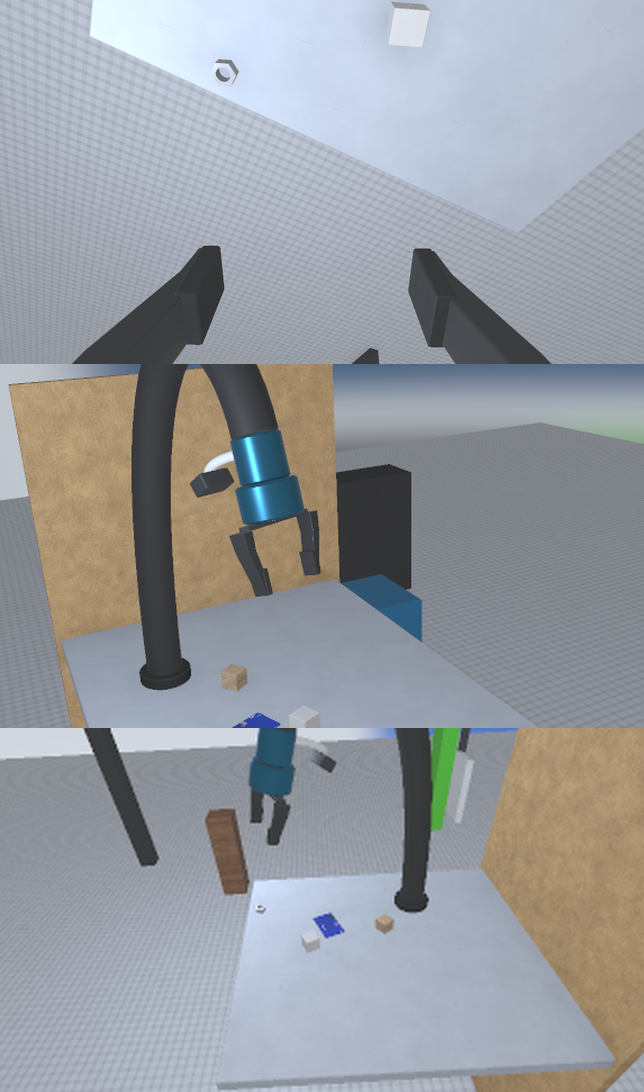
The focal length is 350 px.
- more distant: the block @ <407, 25> or the spot at pixel <239, 240>: the spot at pixel <239, 240>
- depth to the nut @ <221, 78>: 0.40 meters
- the spot at pixel <0, 187> distance from viewpoint: 1.42 meters
- depth order the spot at pixel <59, 257> vs the spot at pixel <193, 205> - farther: the spot at pixel <59, 257>
